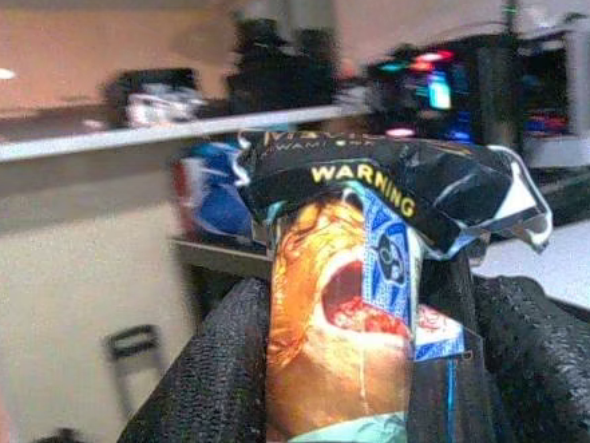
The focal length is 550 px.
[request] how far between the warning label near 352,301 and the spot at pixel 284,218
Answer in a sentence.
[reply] Going straight from the warning label near 352,301 to the spot at pixel 284,218 covers 2.3 cm.
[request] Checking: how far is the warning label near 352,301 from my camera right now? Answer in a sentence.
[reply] The distance between the lens and the warning label near 352,301 is 8.0 cm.
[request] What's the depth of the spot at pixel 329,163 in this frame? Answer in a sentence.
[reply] The camera sees the spot at pixel 329,163 at a depth of 9.9 cm.
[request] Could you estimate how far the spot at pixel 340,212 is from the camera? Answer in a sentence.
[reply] The camera sees the spot at pixel 340,212 at a depth of 9.2 cm.
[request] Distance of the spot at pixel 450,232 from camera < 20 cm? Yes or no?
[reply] Yes
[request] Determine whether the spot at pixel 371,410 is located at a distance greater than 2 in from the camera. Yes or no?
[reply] Yes
